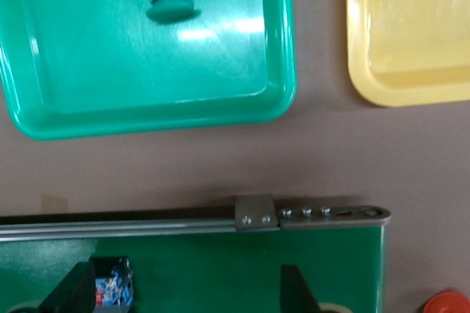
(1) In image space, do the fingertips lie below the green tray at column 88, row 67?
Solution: yes
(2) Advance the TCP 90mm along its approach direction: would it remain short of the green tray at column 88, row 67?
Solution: yes
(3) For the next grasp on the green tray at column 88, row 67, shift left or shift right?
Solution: left
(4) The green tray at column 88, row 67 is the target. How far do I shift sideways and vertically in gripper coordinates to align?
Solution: left 101mm, up 121mm
